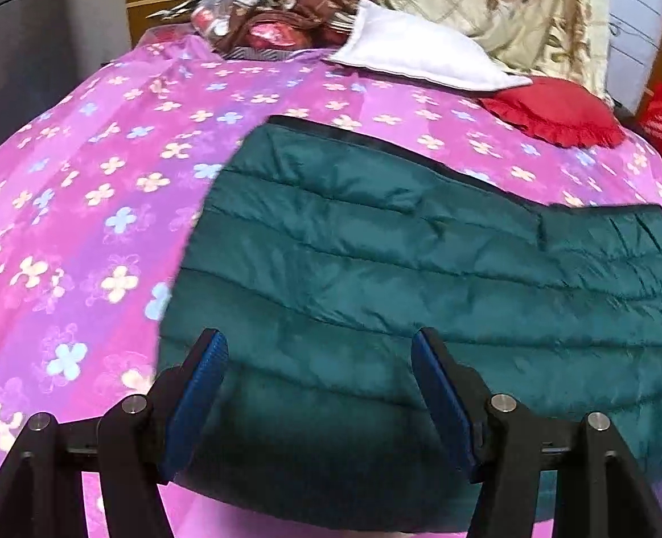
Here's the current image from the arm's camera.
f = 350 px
**How far are the spot at (358, 10) and the spot at (160, 419) from each other (inches)?**
40.4

**How far is it from the spot at (319, 514) over to the spot at (304, 189) (inches)?**
7.4

**Now determine: the spot at (160, 419) or the spot at (324, 70), which is farther from the camera?**
spot at (324, 70)

**What's the camera's distance to the spot at (358, 10) (inches)?**
30.3

**Would the spot at (304, 189) be more than 5 in from the camera in this shot? Answer yes or no.**
yes

**Tell me how far into the scene the spot at (319, 514) sits, measured from the camera. (in inches)**
5.1

**Tell me how far it is between the spot at (554, 278) and the spot at (582, 428). (in inches)**
6.2

**Can you tell how far the spot at (582, 428) is from the camera (inches)?**
2.5

